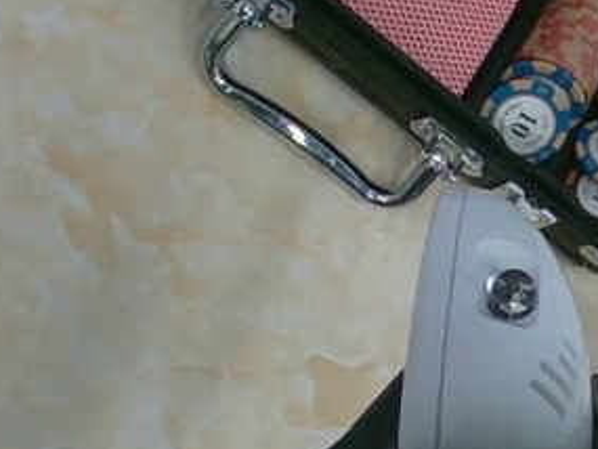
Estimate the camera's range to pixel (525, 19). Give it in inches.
Roughly 16.1 inches.

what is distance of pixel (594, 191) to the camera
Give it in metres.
Around 0.405 metres.

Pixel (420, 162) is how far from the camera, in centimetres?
Depth: 37.7 centimetres.

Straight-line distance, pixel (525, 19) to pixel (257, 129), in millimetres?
It comes to 134 millimetres.

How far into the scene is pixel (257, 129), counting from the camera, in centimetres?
It's about 38.1 centimetres away.

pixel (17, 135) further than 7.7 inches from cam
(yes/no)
Yes

